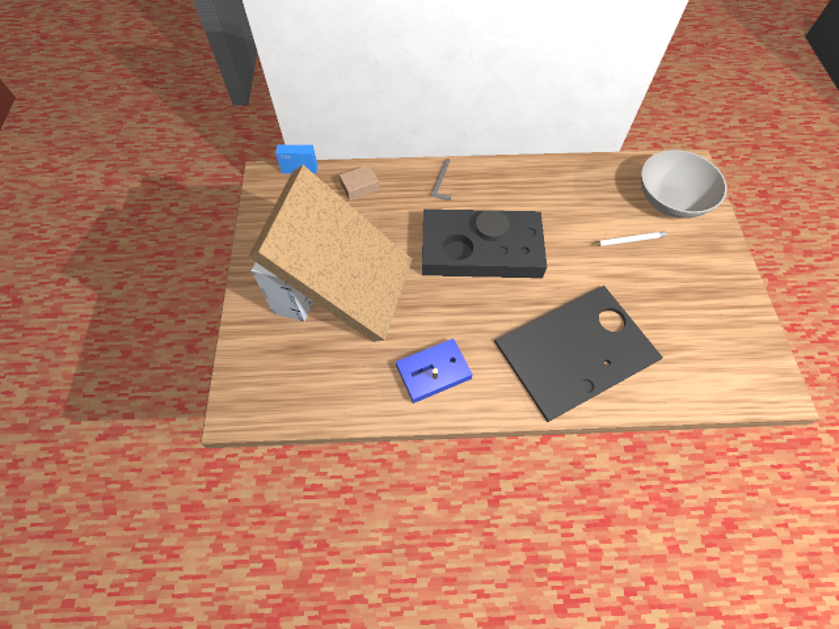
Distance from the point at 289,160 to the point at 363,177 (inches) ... 5.2
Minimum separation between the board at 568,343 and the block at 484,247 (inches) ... 2.3
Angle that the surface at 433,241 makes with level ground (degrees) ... 0
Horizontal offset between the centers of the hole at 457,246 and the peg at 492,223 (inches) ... 2.6
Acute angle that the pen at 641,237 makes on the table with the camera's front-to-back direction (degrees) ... 80
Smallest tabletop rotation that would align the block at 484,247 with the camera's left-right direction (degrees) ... 1
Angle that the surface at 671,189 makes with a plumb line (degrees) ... 88
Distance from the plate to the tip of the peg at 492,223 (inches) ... 0.5
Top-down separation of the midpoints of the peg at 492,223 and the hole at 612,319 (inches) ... 9.0
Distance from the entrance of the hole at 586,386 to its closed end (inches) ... 0.2
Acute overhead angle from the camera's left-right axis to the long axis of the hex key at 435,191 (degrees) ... 72
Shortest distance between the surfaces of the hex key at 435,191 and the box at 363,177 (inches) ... 3.5
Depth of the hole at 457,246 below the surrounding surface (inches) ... 0.8
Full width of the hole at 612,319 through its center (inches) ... 1.6
